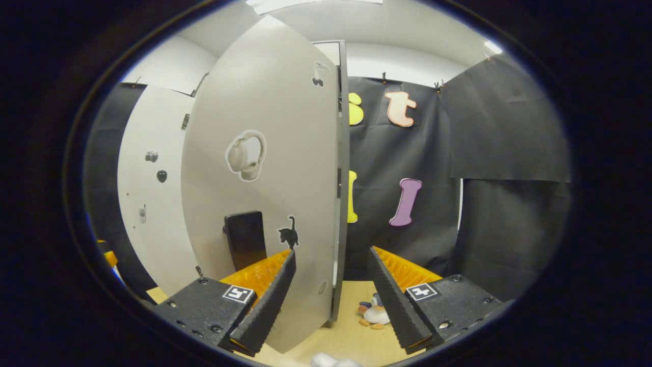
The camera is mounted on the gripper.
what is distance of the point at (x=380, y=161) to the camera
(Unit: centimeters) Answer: 77.1 centimeters
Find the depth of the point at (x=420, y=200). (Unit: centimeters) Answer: 74.6 centimeters
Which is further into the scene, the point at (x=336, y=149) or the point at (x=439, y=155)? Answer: The point at (x=439, y=155)
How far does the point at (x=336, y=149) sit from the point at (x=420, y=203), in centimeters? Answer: 68.4 centimeters
